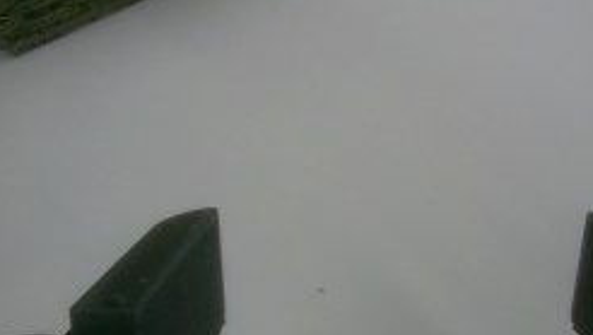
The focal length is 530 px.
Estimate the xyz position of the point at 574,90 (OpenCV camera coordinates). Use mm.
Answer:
(149, -41, 269)

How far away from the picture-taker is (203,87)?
314 millimetres

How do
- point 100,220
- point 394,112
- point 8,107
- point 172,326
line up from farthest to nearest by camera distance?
point 8,107 > point 394,112 > point 100,220 > point 172,326

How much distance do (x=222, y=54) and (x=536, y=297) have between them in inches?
9.03

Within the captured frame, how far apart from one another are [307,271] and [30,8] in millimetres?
256

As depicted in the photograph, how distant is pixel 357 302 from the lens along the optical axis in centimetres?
20.6

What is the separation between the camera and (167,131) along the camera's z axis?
292mm

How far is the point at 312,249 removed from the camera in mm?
227

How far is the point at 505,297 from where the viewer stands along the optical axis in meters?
0.197

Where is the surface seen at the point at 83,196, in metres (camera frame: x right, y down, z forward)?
(-0.104, 0.015, 0.269)

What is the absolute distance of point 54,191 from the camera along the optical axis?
0.274 m

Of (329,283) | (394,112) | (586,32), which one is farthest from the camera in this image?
(586,32)

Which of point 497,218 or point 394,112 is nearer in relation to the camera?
point 497,218

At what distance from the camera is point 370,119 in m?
0.277

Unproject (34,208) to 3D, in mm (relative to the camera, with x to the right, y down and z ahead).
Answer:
(-126, 21, 268)

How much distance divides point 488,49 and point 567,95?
56 mm

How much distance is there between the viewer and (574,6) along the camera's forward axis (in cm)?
31.8

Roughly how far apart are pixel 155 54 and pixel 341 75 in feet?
0.397

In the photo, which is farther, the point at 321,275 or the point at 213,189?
the point at 213,189

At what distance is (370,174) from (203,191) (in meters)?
0.081

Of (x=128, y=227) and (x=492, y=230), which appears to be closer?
(x=492, y=230)

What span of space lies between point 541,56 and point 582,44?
27mm

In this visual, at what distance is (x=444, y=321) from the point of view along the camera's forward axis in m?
0.195
